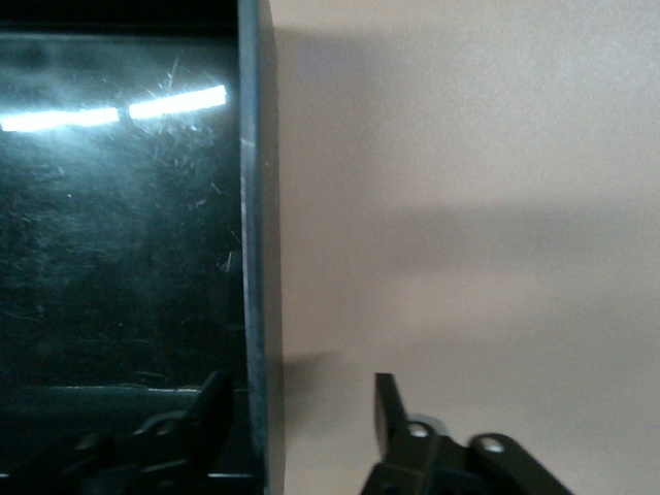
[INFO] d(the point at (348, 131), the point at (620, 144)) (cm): 12.4
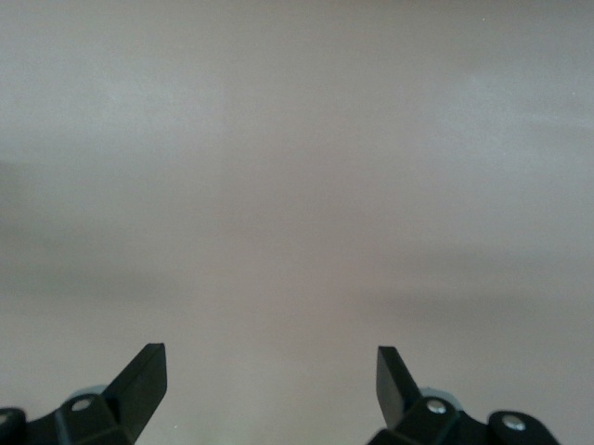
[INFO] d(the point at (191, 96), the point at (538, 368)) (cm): 70.6
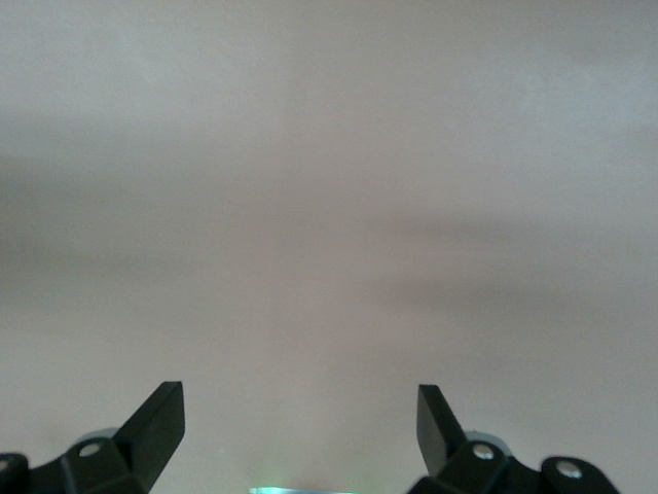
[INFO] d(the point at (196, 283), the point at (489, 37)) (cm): 49.1
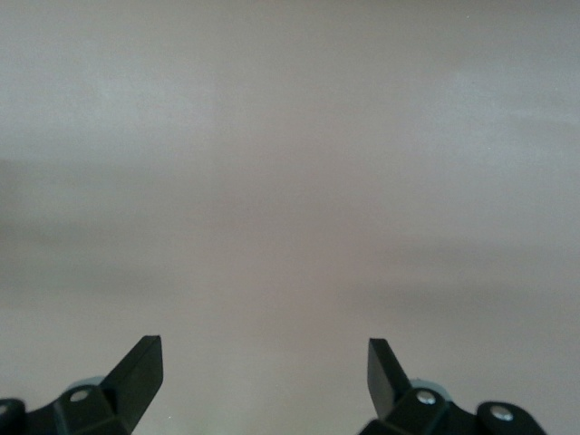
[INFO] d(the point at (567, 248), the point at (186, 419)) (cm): 70.9
